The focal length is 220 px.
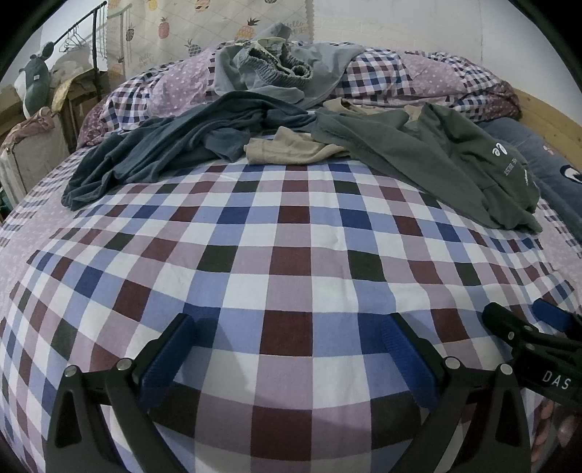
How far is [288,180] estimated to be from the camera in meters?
0.22

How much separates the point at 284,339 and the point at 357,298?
46 millimetres

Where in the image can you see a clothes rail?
(94, 42)

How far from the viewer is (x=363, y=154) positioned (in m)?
0.24

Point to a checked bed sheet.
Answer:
[291, 247]

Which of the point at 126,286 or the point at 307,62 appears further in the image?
the point at 307,62

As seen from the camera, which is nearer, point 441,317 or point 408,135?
point 441,317

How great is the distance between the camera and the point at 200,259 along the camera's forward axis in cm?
14.3

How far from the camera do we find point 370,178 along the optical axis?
226 millimetres

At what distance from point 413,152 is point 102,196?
41.0 centimetres

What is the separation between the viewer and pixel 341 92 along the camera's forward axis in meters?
0.55

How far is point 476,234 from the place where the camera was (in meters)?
0.18

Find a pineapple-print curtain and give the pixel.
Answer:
[204,26]

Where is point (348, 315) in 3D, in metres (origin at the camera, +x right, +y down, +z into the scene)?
(0.032, 0.033, 0.111)

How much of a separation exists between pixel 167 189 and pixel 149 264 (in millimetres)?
125

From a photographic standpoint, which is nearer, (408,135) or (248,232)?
(248,232)

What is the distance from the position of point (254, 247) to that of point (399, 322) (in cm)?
10.2

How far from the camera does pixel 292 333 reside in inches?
4.11

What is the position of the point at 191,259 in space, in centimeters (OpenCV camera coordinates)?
(-6.5, 0.5, 14.3)

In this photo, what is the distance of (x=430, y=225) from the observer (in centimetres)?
17.7
